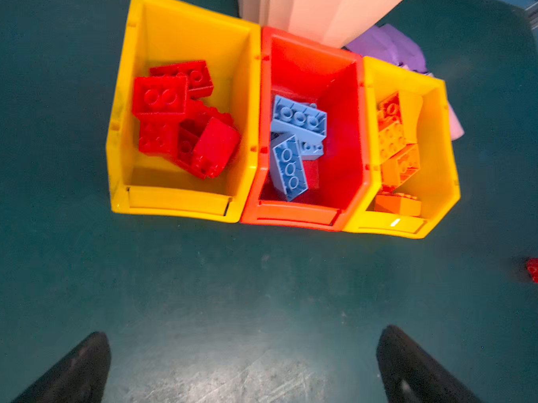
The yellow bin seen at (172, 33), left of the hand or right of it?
Left!

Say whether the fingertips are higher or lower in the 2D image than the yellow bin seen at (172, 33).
In the 2D image, the fingertips appear lower than the yellow bin seen at (172, 33).

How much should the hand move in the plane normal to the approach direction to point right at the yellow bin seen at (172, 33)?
It's 0.063 metres to the left and 0.095 metres up in the gripper's frame.

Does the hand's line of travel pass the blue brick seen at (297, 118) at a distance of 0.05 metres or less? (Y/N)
N

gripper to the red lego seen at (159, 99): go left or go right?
Should be left.

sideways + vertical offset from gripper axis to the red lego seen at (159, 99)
To line the gripper up with the red lego seen at (159, 99) in its own frame, it should move 0.067 metres to the left and 0.046 metres up.

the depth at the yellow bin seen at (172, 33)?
That's 0.260 metres.

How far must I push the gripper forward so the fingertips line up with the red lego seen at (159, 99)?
The red lego seen at (159, 99): 0.174 metres.

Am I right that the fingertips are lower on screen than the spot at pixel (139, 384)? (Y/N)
N.

